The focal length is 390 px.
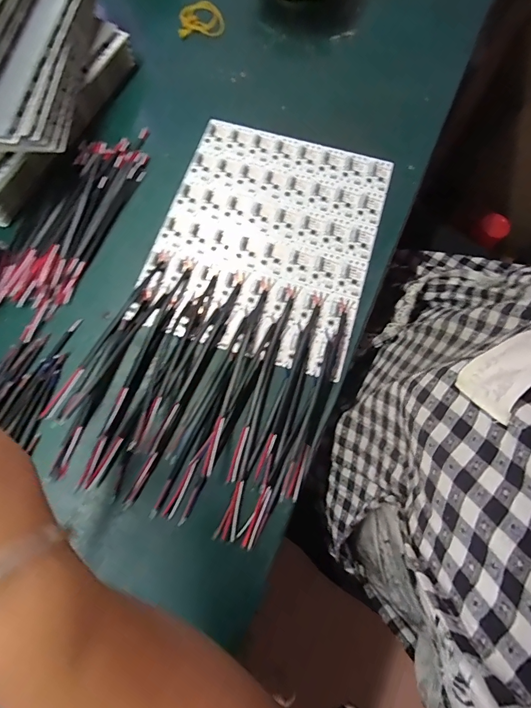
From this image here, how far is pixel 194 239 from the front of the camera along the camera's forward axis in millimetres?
370

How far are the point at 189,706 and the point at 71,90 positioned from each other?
1.567 feet

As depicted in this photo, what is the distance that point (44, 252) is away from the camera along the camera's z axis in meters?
0.365

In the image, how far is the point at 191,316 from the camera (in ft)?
1.166

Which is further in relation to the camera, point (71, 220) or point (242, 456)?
point (71, 220)

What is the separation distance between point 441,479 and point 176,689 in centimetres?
17.0

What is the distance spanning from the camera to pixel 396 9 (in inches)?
15.44

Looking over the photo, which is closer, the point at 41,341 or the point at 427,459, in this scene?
the point at 427,459

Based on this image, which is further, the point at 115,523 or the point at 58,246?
the point at 58,246

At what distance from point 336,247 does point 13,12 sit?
357 mm

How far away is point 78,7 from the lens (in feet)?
1.137

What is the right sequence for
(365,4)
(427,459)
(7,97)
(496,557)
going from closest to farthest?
(496,557) < (427,459) < (7,97) < (365,4)

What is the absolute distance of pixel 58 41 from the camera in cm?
33.4

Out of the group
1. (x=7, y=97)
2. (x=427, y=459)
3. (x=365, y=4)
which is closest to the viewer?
(x=427, y=459)

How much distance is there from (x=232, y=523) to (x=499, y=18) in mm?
1033

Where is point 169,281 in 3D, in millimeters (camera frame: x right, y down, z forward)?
(-89, -71, 362)

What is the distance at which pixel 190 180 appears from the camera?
1.254 ft

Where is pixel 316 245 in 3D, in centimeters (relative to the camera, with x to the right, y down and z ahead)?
(5.0, -10.7, 36.2)

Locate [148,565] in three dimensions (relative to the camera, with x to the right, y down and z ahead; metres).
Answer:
(-0.088, 0.157, 0.323)

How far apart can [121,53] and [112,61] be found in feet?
0.050

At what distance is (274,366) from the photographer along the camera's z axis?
343mm

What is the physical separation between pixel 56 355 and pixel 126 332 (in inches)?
2.43

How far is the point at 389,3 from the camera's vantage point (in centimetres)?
39.3
